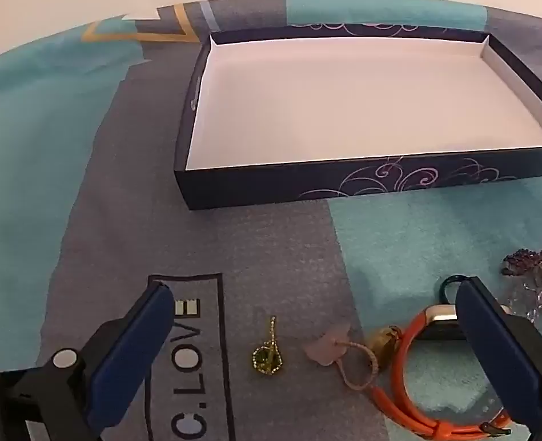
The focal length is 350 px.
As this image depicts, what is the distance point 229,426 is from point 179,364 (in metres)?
0.037

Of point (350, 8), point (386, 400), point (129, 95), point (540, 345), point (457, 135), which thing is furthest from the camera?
point (350, 8)

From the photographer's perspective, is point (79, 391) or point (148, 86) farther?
point (148, 86)

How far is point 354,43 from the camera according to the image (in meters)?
0.298

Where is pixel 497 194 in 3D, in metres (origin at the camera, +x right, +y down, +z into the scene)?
(0.147, -0.014, 0.194)

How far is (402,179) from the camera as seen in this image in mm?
191

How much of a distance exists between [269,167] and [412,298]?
98mm

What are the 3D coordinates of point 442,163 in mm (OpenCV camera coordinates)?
(98, -31, 181)

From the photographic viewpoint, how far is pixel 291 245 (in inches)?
7.31

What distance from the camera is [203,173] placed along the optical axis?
0.180 m

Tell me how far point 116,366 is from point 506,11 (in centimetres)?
51.9

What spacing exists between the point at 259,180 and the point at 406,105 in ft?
0.482

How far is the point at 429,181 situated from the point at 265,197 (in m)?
0.098

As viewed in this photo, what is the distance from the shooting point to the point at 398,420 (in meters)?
0.118

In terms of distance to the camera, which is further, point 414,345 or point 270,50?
point 270,50

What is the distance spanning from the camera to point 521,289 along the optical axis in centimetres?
14.9

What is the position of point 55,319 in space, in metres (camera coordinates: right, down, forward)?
(-0.119, 0.056, 0.162)

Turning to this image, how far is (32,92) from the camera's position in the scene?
329 millimetres

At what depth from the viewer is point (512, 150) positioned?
0.575ft

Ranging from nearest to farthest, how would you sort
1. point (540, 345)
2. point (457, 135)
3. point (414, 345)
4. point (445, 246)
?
point (540, 345)
point (414, 345)
point (445, 246)
point (457, 135)

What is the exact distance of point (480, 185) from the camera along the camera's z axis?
0.200 meters

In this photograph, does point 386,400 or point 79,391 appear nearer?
point 79,391

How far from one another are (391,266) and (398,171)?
0.053m
